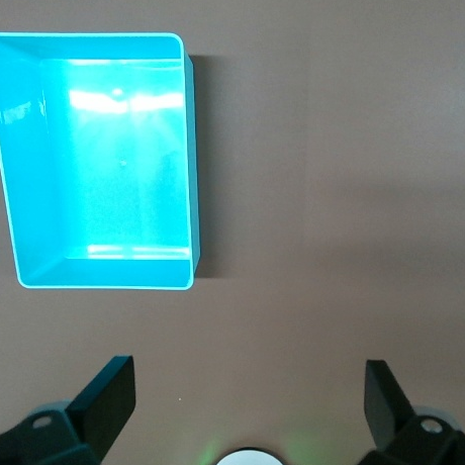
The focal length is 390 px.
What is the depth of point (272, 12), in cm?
53.9
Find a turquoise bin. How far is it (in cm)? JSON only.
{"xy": [93, 115], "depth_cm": 57.1}
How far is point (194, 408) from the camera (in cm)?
69.1
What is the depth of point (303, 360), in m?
0.667
